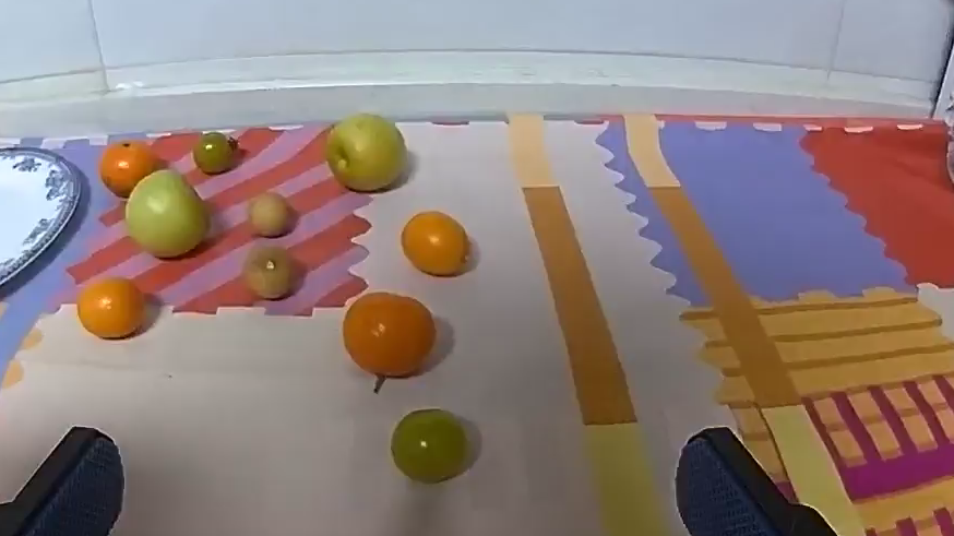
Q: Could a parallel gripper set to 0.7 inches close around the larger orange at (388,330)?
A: Nope.
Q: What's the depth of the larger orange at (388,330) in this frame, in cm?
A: 28.8 centimetres.
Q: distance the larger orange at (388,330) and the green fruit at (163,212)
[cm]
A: 15.6 centimetres.
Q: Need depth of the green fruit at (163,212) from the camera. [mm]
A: 360 millimetres.
